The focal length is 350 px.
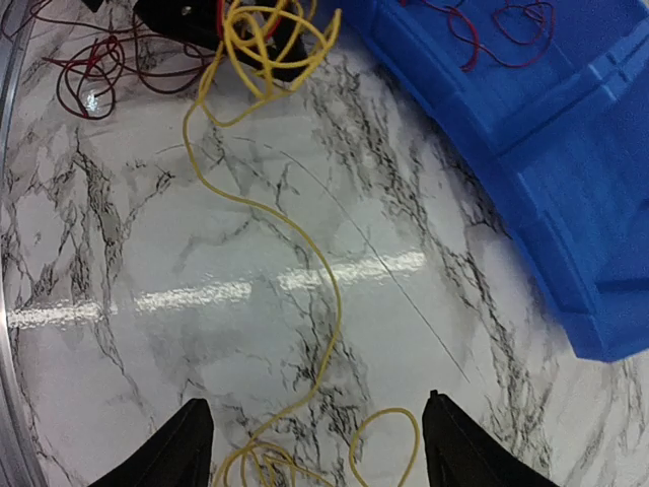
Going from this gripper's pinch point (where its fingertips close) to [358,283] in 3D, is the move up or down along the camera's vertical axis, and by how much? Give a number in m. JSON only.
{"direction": "up", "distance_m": 0.027}

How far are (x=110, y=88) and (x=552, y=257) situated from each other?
0.301 metres

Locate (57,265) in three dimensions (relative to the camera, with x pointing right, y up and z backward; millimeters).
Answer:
(-158, -15, -173)

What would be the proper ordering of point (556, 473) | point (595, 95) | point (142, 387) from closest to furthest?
point (595, 95), point (142, 387), point (556, 473)

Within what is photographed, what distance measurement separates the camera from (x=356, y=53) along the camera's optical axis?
223mm

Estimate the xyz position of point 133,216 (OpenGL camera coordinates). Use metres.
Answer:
(-0.106, 0.014, -0.185)

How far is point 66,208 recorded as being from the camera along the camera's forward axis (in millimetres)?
179

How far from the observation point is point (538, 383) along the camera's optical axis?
0.206m

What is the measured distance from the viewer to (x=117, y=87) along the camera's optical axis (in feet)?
0.639

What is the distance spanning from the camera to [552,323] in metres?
0.214

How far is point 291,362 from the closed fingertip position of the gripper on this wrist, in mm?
95

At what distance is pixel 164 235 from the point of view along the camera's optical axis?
18.6 centimetres

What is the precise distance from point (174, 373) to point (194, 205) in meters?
0.096

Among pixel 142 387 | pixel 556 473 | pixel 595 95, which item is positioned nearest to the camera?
pixel 595 95

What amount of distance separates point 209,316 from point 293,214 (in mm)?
74

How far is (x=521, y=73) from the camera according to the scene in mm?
242

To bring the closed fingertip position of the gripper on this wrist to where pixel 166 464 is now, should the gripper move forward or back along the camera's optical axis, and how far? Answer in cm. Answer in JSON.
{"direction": "back", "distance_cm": 3.0}

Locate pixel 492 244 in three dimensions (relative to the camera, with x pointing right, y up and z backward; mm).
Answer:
(118, -2, -215)

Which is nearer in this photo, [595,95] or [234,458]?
[595,95]

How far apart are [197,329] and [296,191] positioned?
9.6 centimetres

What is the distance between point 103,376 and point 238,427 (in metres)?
0.085

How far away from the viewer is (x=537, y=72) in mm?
247

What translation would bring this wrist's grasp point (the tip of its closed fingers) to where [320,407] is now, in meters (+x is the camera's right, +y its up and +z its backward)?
(0.002, -0.043, -0.090)

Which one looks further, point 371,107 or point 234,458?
point 371,107

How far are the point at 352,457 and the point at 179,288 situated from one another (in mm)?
141

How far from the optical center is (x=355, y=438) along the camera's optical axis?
0.183m
